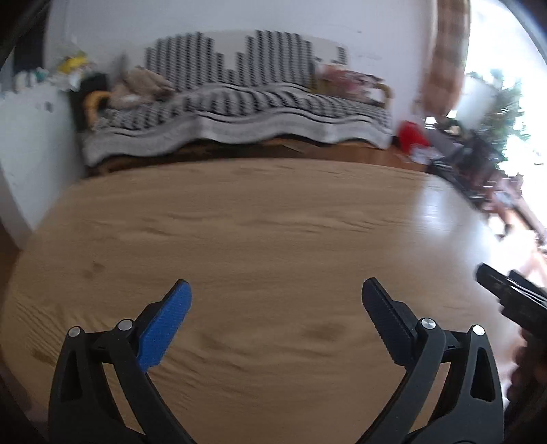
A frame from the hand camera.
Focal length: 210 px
Question: distance from camera to the spot at pixel (x=121, y=135) in cm? Roughly is fine. Spell it out.
Answer: seventy-two centimetres

Question: Camera-to-spot at pixel (x=302, y=236) range in cm? Roughly is fine. Spell it out.
Answer: thirty-one centimetres

Question: Camera-to-spot at pixel (x=213, y=115) range in cm? Roughly is fine. Spell it out.
Answer: eighty centimetres

Question: Does the gap between the lens and the spot at pixel (x=312, y=171) exceed 100 centimetres? Yes or no?
Answer: no

